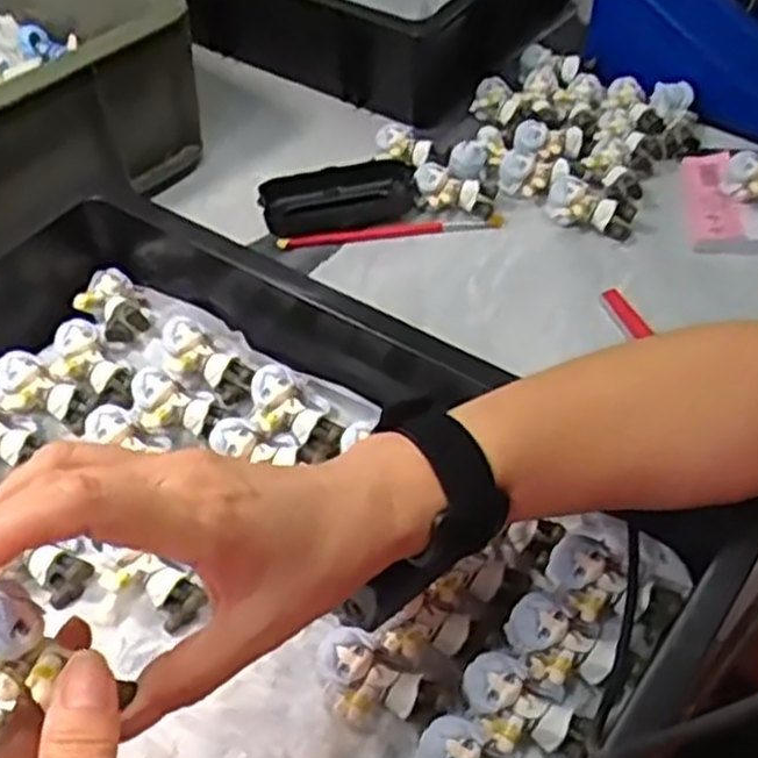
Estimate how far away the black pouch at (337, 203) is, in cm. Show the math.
Edges: (262, 213), (416, 184)
Physical span ≈ 11.6 cm
Apparent span = √((416 - 262)² + (213 - 184)²) = 157 px
Focal length ≈ 870 px
Depth = focal length · physical span / apparent span = 870 · 11.6 / 157 = 64.3 cm
